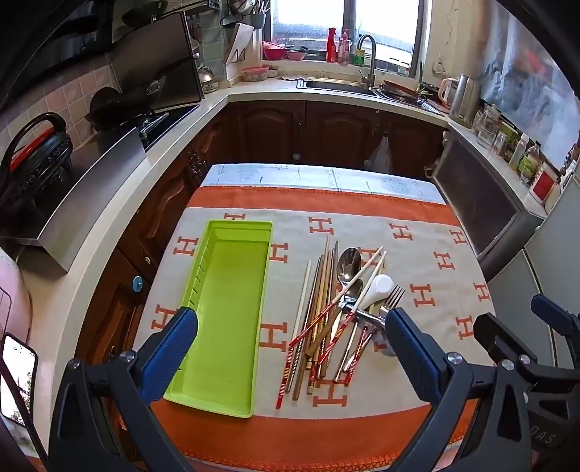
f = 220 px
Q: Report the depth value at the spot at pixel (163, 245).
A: 0.524 m
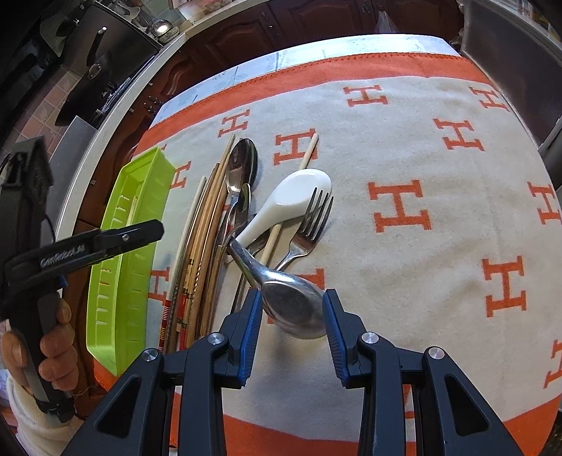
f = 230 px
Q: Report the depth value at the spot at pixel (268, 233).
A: 0.193 m
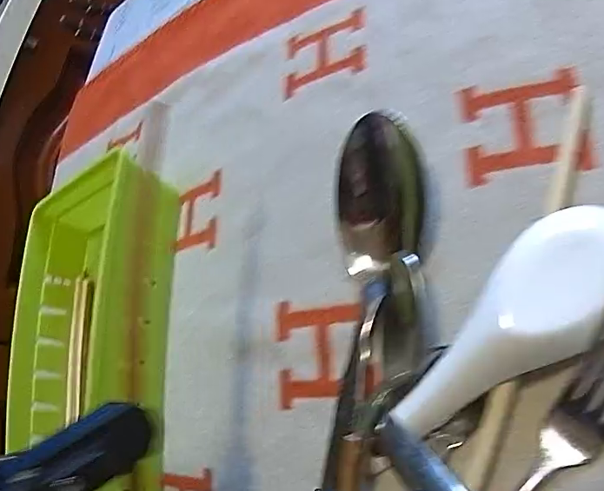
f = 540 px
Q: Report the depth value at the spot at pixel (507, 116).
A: 0.181 m
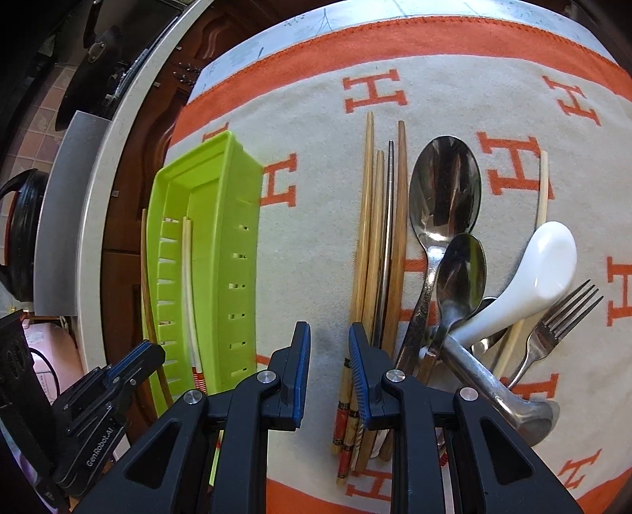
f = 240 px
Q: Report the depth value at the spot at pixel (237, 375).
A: 0.152 m
